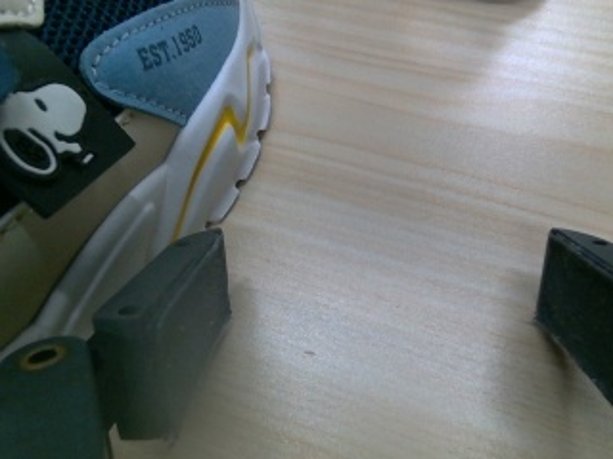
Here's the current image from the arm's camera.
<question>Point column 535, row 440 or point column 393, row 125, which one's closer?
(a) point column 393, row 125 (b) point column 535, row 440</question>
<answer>(b) point column 535, row 440</answer>
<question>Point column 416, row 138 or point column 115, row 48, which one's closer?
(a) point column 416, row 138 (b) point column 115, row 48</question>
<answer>(b) point column 115, row 48</answer>
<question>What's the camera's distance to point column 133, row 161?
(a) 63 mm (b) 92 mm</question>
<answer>(b) 92 mm</answer>
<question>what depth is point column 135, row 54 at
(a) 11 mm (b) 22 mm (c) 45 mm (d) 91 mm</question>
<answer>(d) 91 mm</answer>
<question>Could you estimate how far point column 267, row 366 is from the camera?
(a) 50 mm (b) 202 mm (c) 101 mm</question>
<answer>(c) 101 mm</answer>
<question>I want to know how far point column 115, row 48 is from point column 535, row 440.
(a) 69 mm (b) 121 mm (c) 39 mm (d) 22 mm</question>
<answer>(b) 121 mm</answer>
